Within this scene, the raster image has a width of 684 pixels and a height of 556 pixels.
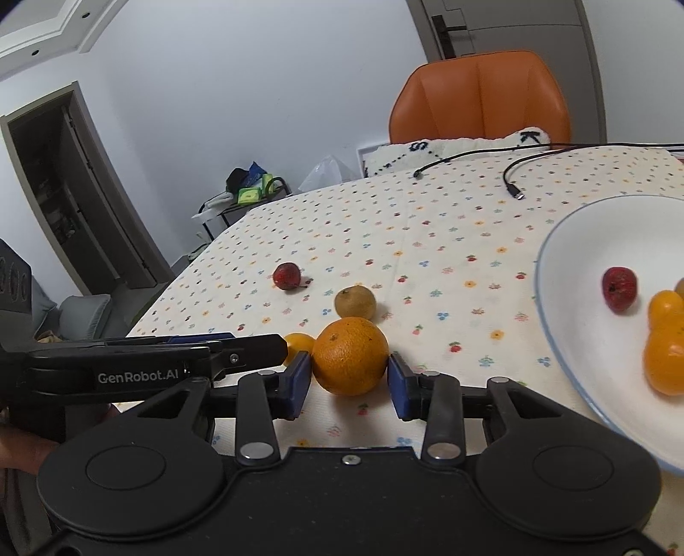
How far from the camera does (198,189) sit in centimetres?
212.5

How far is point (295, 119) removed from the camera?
5.372ft

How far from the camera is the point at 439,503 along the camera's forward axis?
0.043 m

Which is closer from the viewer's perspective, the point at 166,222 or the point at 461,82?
the point at 461,82

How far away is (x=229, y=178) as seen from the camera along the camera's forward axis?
6.089 ft

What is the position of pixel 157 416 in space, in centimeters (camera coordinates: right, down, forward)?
(-5.3, 3.6, 7.0)

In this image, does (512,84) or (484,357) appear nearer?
(484,357)

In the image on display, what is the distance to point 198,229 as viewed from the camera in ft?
6.773

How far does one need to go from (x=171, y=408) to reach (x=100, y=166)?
2933mm

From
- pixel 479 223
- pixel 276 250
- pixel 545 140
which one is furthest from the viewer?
pixel 545 140

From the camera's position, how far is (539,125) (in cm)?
55.9

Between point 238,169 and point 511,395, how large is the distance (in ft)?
6.764

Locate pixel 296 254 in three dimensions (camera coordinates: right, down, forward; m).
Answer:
(-0.061, -0.031, 0.346)

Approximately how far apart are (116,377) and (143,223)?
2844 mm

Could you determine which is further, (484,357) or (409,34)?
(409,34)

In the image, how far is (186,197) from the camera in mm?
2194

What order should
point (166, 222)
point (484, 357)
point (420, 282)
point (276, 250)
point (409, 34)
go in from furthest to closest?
point (166, 222) > point (409, 34) > point (276, 250) > point (420, 282) > point (484, 357)

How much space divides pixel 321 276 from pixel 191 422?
22.8 cm

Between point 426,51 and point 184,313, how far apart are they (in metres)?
1.555

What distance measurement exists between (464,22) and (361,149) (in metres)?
0.909

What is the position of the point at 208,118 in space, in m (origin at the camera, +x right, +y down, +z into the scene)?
(-0.934, -1.070, 1.731)

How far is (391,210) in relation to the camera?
1.168 ft

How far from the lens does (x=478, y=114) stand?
0.697 meters
